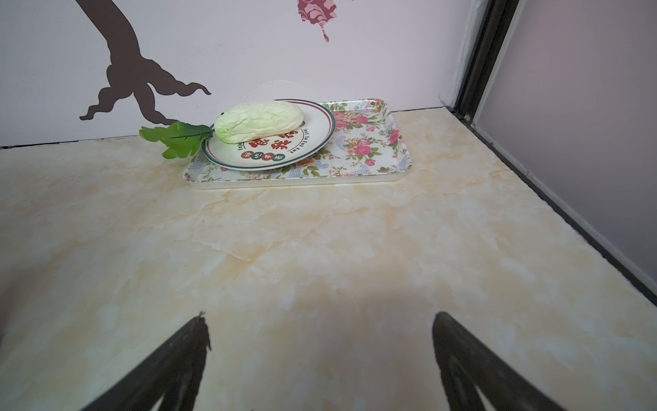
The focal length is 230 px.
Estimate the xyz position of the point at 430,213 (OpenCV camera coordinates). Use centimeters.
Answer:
(12.4, 1.6, 25.8)

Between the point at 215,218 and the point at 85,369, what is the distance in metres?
0.149

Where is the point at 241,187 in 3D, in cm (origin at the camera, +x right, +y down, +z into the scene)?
(-10.4, -1.3, 30.6)

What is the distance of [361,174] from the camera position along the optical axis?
0.309m

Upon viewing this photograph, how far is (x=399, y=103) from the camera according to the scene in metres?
0.467

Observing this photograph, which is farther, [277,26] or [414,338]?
[277,26]

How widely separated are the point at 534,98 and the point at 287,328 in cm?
44.8

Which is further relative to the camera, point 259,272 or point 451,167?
point 451,167

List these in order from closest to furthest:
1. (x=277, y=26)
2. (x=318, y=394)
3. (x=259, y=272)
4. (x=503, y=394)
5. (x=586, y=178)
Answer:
(x=503, y=394), (x=318, y=394), (x=259, y=272), (x=586, y=178), (x=277, y=26)

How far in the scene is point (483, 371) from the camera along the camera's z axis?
0.215 feet

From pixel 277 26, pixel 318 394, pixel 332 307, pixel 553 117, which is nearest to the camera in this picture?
pixel 318 394

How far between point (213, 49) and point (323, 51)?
0.627 feet

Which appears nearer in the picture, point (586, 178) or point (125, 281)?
point (125, 281)

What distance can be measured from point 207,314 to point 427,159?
1.037 ft

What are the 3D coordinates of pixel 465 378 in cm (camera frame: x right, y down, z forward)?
(4.9, 5.6, 7.7)

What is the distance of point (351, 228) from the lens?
24.9 cm

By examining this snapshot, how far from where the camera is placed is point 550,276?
0.200m

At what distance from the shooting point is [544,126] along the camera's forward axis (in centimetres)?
33.1

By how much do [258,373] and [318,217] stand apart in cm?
14.4

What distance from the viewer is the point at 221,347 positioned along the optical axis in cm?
17.7

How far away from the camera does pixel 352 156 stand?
33.9cm

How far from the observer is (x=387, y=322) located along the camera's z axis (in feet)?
0.600

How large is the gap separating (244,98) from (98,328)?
0.378 m
